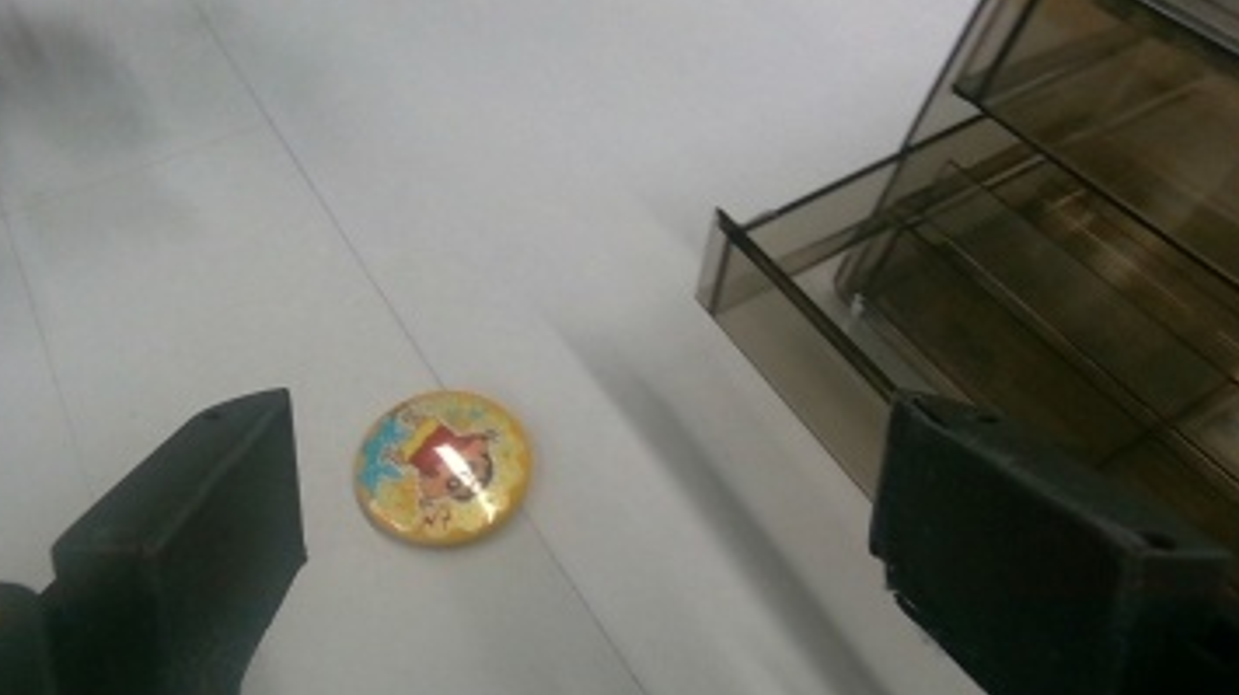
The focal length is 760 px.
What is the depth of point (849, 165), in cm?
26.0
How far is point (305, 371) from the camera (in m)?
0.211
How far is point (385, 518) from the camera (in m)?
0.181
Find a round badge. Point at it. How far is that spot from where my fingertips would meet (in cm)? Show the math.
Where the fingertips would meet: pixel (578, 434), depth ~ 11.2 cm
Round badge: pixel (444, 448), depth ~ 19.0 cm
Ahead = object depth - fingertip depth = 19.0 - 11.2 = 7.8 cm
Right of the fingertips ~ -2.7 cm
Down from the fingertips ~ 0.8 cm
Straight-line distance = sqrt(ahead**2 + right**2 + down**2) = sqrt(7.8**2 + (-2.7)**2 + 0.8**2) = 8.3 cm
